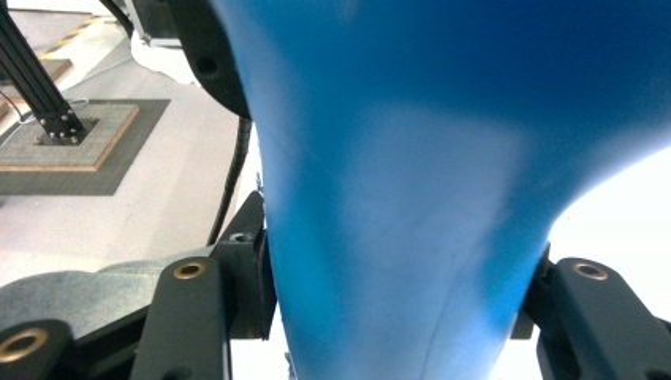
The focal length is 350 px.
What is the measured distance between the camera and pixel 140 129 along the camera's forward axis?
1371mm

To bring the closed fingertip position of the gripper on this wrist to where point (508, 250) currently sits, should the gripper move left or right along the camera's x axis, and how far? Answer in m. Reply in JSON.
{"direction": "right", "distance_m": 0.021}

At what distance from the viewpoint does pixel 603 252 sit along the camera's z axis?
23.9cm

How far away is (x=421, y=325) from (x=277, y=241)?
33 millimetres

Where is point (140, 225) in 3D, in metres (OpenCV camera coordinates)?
(-0.598, 0.111, 1.050)

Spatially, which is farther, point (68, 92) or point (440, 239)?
point (68, 92)

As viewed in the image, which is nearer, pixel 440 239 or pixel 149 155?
pixel 440 239

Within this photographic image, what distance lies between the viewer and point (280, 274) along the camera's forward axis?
0.074 m

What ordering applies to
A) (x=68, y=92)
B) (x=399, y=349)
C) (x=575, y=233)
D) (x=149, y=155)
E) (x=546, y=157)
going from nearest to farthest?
(x=546, y=157)
(x=399, y=349)
(x=575, y=233)
(x=149, y=155)
(x=68, y=92)

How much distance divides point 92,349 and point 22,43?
1.468 m

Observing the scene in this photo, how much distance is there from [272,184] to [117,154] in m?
1.446

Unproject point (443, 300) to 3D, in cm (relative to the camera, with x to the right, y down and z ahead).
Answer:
(2.0, 2.1, 6.4)

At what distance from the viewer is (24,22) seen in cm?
209.5

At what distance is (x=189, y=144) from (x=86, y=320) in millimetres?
1100

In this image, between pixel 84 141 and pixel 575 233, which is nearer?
pixel 575 233

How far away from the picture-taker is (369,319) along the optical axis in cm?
6.8

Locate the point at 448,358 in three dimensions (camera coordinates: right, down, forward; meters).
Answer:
(0.025, 0.037, 0.075)

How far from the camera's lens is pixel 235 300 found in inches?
3.08

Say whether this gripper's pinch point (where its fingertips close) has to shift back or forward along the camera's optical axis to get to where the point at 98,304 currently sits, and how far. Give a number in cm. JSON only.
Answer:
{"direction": "forward", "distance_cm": 20.7}

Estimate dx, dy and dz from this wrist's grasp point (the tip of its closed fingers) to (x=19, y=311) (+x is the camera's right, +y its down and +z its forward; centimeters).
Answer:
(-29.3, 10.3, 19.6)

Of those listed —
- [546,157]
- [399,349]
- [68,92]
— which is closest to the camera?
[546,157]

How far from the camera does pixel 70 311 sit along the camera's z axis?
31.3cm

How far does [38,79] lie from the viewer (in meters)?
1.136

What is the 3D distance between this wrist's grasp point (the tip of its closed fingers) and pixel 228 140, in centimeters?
131.4

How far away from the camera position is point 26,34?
6.513 feet

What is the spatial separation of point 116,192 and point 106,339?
4.190 feet

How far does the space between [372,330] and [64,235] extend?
126.1cm
